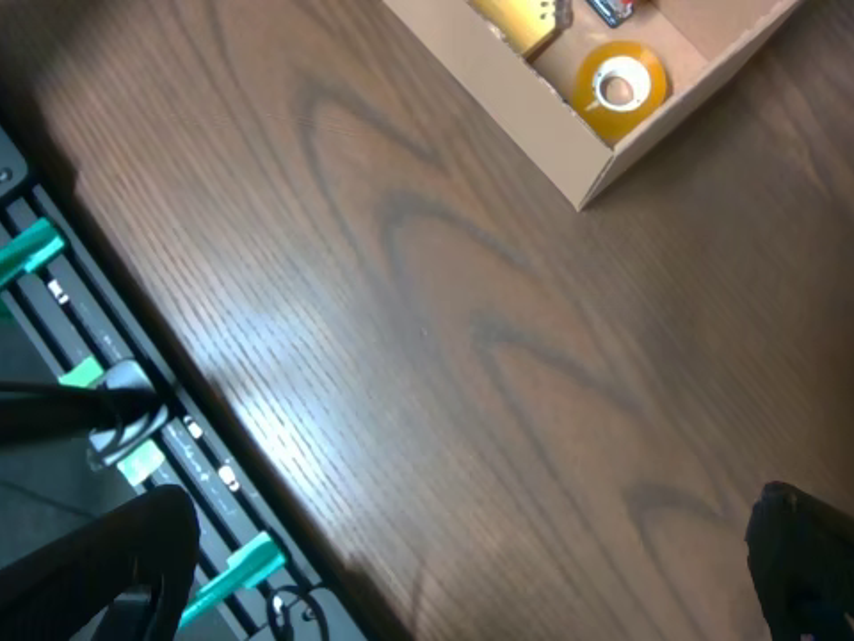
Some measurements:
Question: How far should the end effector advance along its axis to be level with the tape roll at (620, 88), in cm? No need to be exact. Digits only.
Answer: 32

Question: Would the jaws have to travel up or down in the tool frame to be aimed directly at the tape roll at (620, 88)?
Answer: up

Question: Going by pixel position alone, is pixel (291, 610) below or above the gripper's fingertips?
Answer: below

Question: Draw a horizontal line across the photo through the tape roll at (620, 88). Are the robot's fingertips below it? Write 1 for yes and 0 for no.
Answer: 1

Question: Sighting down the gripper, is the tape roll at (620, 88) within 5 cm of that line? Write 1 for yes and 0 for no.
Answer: 0

